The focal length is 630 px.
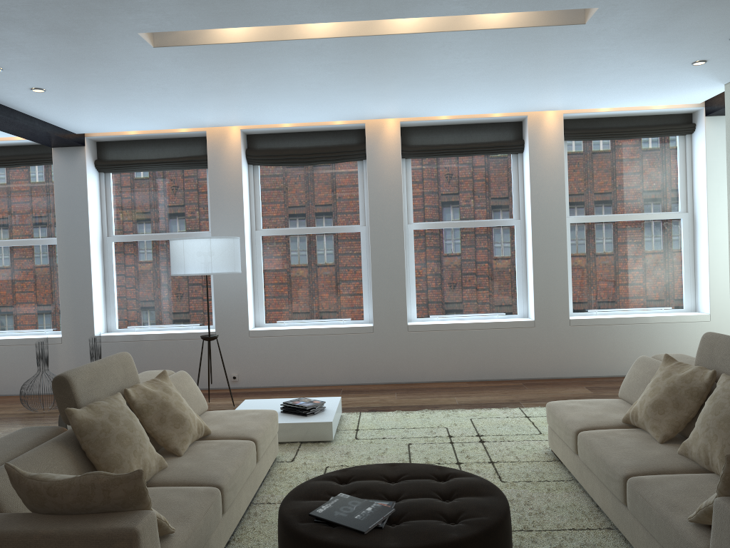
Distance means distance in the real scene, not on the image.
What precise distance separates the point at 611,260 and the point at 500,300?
139 cm

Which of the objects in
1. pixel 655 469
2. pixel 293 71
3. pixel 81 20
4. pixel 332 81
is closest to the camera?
pixel 655 469

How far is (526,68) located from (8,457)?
15.2 ft

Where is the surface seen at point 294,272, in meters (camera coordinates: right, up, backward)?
(-0.85, 0.01, -7.65)

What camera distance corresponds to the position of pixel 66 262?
292 inches

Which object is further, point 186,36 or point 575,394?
point 575,394

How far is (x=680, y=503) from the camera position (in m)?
2.64

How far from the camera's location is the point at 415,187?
7600mm

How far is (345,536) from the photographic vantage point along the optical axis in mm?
2510

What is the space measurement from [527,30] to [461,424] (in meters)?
3.14

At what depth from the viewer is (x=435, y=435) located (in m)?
5.06

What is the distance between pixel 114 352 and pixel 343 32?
487 centimetres

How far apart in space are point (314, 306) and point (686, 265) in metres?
4.43

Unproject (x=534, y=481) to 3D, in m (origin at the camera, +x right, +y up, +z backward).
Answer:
(1.06, -1.30, -3.97)

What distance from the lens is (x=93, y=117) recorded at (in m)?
6.42

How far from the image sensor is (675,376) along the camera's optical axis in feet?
11.9

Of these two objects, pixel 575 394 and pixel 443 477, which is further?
pixel 575 394

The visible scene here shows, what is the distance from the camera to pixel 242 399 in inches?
266

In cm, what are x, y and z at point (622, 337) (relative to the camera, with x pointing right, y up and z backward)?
(293, -72, -718)

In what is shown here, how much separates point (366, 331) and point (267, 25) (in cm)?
396

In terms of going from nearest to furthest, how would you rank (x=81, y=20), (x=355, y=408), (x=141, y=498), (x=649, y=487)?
(x=141, y=498), (x=649, y=487), (x=81, y=20), (x=355, y=408)

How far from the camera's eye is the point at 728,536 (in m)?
2.09

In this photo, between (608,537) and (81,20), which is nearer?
(608,537)
